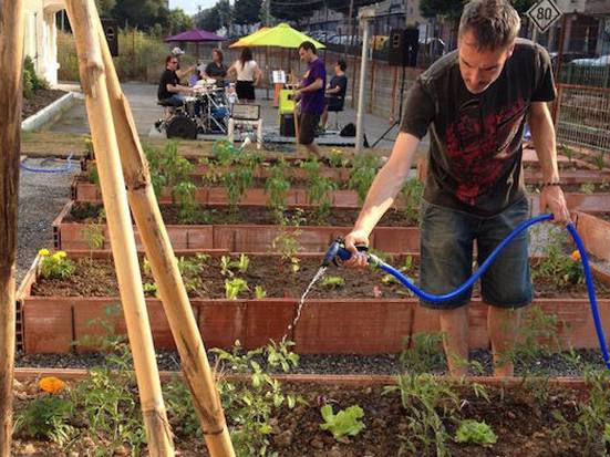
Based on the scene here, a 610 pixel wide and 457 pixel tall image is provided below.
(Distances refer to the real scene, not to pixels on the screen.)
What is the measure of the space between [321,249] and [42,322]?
238 cm

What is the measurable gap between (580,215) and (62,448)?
535cm

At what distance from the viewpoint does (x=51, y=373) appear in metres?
3.08

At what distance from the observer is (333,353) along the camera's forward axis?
13.5 ft

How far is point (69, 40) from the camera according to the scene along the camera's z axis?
33285 mm

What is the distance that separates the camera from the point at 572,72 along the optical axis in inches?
515

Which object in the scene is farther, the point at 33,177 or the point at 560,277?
the point at 33,177

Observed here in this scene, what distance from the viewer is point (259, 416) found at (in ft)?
9.06

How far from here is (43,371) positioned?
3.09 m

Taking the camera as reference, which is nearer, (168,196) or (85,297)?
(85,297)

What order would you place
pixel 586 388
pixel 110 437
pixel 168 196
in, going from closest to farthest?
pixel 110 437 → pixel 586 388 → pixel 168 196

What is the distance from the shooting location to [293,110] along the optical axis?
47.9 feet

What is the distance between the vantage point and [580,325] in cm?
434

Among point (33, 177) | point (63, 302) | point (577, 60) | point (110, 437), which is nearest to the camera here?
point (110, 437)

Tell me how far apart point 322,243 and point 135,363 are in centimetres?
407

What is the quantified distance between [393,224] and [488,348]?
6.95 ft

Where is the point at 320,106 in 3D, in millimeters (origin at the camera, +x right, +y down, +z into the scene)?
(231, -1838, 11247)

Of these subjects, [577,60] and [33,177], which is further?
[577,60]

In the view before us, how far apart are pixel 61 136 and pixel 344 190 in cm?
684

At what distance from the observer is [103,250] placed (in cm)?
483

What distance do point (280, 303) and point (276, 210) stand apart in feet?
6.41

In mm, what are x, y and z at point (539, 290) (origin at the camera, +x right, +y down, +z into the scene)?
(1488, 394, 4810)

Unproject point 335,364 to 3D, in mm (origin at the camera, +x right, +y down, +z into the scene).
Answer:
(166, 734, 4019)
